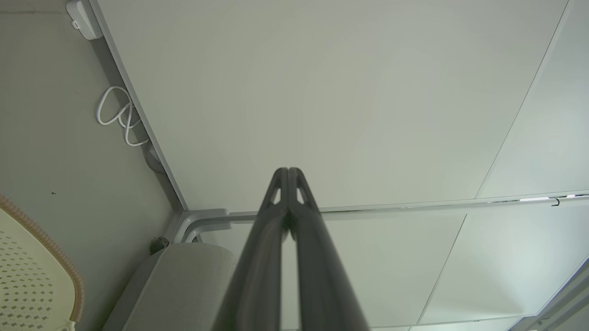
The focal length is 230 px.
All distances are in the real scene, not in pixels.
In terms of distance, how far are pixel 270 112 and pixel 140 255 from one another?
64.5 cm

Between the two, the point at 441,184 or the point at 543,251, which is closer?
the point at 441,184

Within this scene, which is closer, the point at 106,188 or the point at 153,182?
the point at 106,188

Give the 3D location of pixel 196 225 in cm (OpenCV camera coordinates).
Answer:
(-42.2, 29.1, 96.3)

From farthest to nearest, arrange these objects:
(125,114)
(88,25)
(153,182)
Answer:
(153,182)
(125,114)
(88,25)

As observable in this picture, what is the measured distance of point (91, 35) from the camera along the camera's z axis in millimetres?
576

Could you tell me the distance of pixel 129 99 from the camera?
718 millimetres

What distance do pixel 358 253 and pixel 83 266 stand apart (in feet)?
3.279

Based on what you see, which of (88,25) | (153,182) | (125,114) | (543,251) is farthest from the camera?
(543,251)

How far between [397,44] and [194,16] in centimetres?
52.8

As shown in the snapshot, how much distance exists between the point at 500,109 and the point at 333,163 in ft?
1.807

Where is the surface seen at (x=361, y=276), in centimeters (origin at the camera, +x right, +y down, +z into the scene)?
(34.5, 61.2, 115.5)

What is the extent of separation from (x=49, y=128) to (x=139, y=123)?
1.002ft

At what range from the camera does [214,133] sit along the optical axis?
0.732m

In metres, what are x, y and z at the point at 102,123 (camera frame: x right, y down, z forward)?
(-0.543, -0.098, 0.619)

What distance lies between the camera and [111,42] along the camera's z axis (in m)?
0.579

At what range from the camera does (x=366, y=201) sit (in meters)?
0.904

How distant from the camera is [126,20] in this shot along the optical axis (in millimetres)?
554

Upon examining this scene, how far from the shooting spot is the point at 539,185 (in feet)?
2.787

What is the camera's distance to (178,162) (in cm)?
79.7

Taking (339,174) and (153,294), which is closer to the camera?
(153,294)

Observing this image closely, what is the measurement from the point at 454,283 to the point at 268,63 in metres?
1.453

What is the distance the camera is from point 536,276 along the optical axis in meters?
1.169
